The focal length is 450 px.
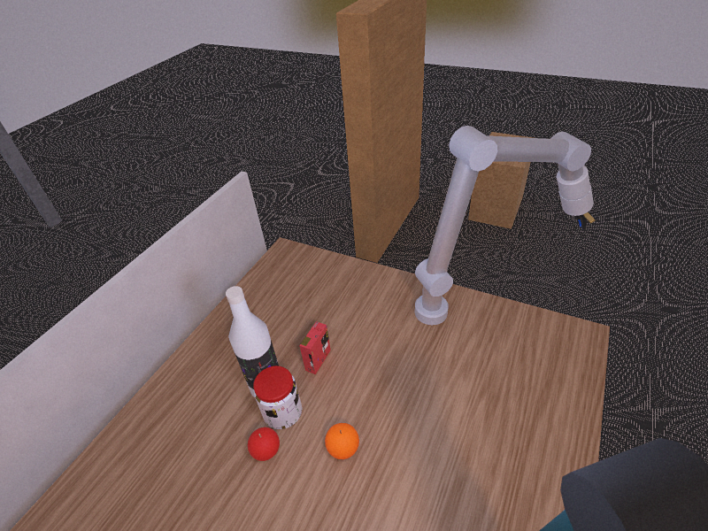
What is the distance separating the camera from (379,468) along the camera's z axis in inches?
33.49

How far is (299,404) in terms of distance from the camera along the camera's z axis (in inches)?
36.29

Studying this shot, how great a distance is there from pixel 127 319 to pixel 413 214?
2.105 m

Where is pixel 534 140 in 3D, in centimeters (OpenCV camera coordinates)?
(36.5, -25.3, 90.0)

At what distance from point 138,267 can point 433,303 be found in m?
0.692

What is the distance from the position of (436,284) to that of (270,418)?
1.495 feet

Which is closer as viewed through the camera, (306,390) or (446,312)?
(306,390)

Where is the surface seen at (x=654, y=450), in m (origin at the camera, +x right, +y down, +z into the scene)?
(0.219, 0.135, 0.325)

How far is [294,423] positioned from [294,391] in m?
0.091

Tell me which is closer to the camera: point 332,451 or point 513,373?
point 332,451

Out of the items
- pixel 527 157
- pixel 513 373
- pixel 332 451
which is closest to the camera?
pixel 332 451

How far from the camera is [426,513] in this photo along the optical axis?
787 millimetres

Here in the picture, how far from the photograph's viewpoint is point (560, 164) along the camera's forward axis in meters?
0.970

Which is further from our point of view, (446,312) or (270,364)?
(446,312)

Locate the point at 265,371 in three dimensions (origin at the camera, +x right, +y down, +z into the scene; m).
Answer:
(-0.176, 0.212, 0.892)

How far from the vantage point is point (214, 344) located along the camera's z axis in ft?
3.606

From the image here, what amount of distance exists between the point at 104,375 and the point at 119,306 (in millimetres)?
163

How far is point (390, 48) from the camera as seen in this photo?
6.459ft

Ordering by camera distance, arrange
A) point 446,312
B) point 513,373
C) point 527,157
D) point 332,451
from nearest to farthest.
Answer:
point 332,451
point 527,157
point 513,373
point 446,312

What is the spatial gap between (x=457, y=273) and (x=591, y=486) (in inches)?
85.86

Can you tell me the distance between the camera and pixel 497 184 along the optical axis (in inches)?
100.40

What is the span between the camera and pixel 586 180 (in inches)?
39.70

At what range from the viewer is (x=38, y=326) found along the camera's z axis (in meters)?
2.362
